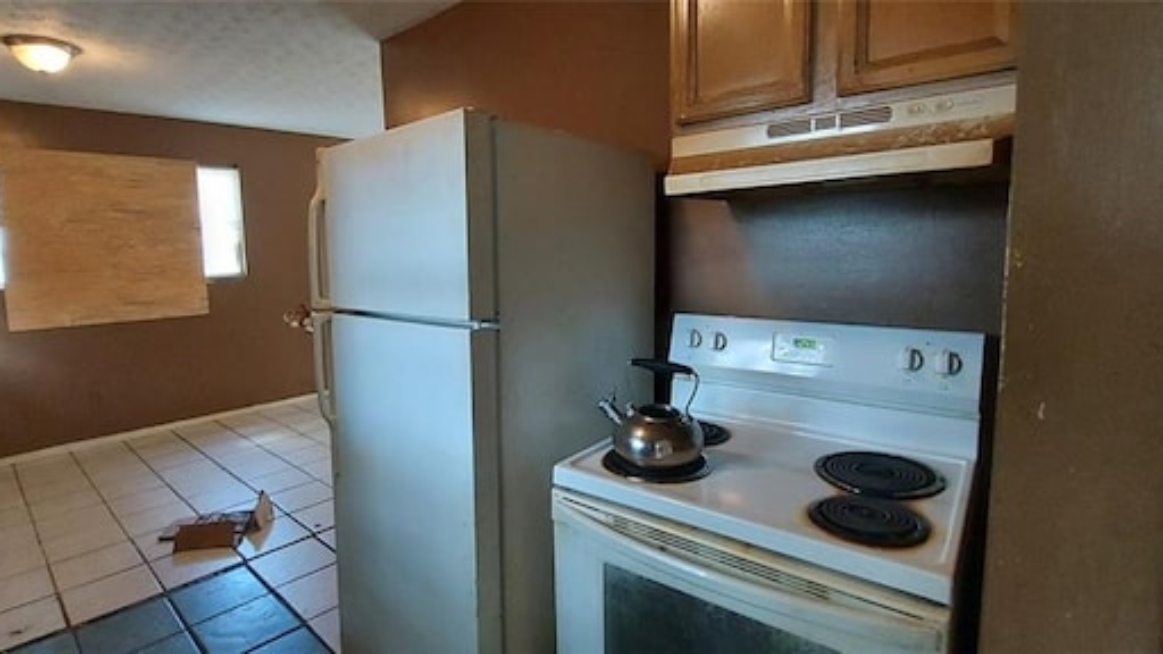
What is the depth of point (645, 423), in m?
1.341
